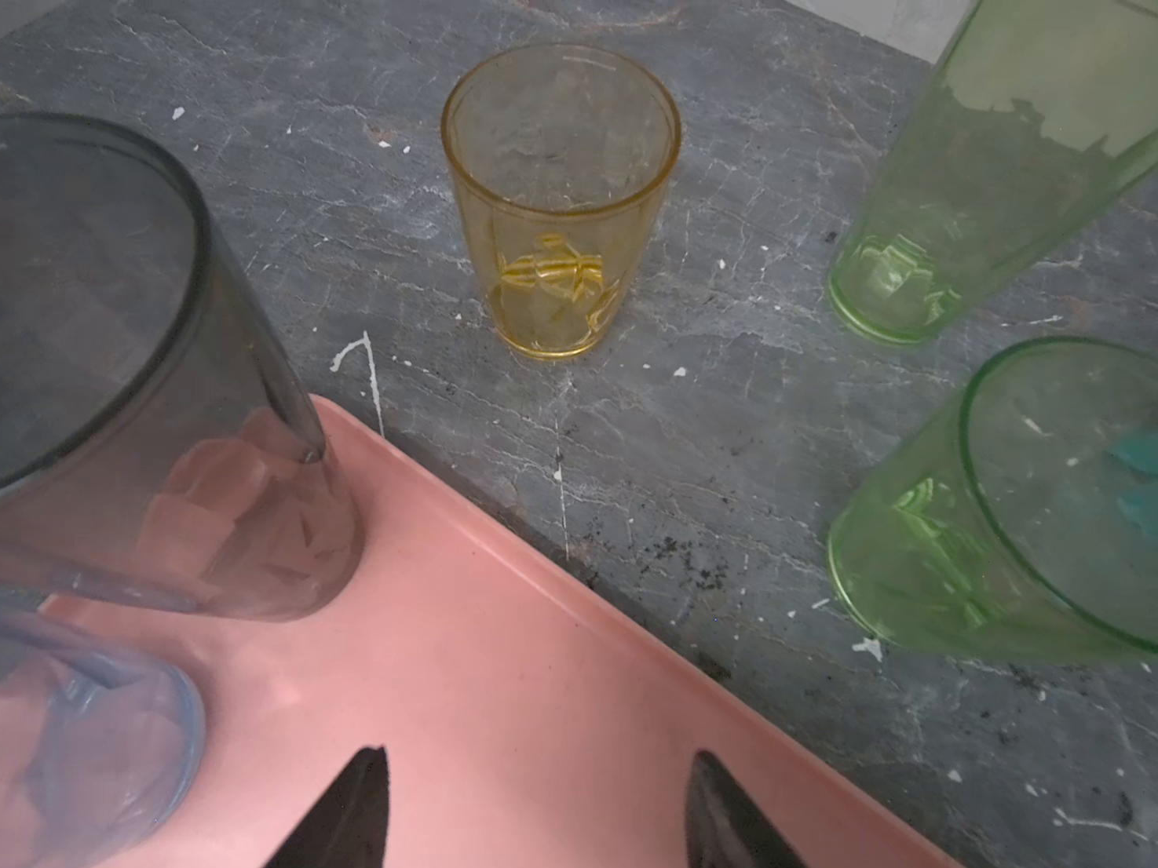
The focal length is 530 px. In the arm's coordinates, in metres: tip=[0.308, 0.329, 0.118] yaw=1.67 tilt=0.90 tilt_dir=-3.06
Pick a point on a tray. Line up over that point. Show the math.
Tray: at (538, 717)
Where the gripper would land: (524, 752)
Error right in the picture ≈ 0.006 m
Error up in the picture ≈ 0.010 m
Picture right, in the arm's axes = (cos(yaw), sin(yaw)) = (cos(1.67), sin(1.67)) = (-0.099, 0.995)
Picture up, in the arm's axes = (-sin(yaw), cos(yaw)) = (-0.995, -0.099)
Move = error right · picture right + error up · picture up = 0.006 · (-0.099, 0.995) + 0.010 · (-0.995, -0.099) = (-0.011, 0.005) m
New position = tip + move = (0.308, 0.329) + (-0.011, 0.005) = (0.297, 0.334) m
Length of the move = √((-0.011)² + 0.005²) = 0.012 m
Lined up before moving (within 0.02 m)? 0.012 < 0.02, so yes
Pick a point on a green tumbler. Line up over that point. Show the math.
Green tumbler: at (1072, 93)
Where the gripper would land: (524, 752)
Error right in the picture ≈ 0.160 m
Error up in the picture ≈ 0.162 m
Picture right, in the arm's axes = (cos(yaw), sin(yaw)) = (cos(1.67), sin(1.67)) = (-0.099, 0.995)
Picture up, in the arm's axes = (-sin(yaw), cos(yaw)) = (-0.995, -0.099)
Move = error right · picture right + error up · picture up = 0.160 · (-0.099, 0.995) + 0.162 · (-0.995, -0.099) = (-0.177, 0.143) m
New position = tip + move = (0.308, 0.329) + (-0.177, 0.143) = (0.131, 0.472) m
Length of the move = √((-0.177)² + 0.143²) = 0.228 m
Lined up before moving (within 0.02 m)? 0.228 ≥ 0.02, so no
